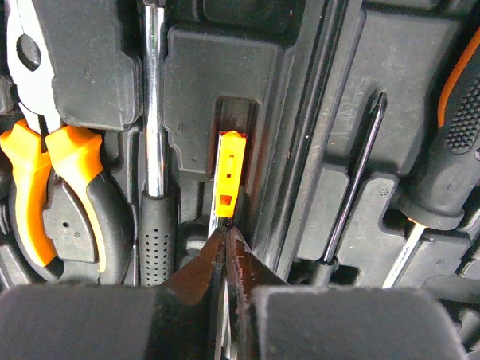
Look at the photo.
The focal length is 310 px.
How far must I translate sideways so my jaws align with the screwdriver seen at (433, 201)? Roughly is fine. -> Around 8 cm to the right.
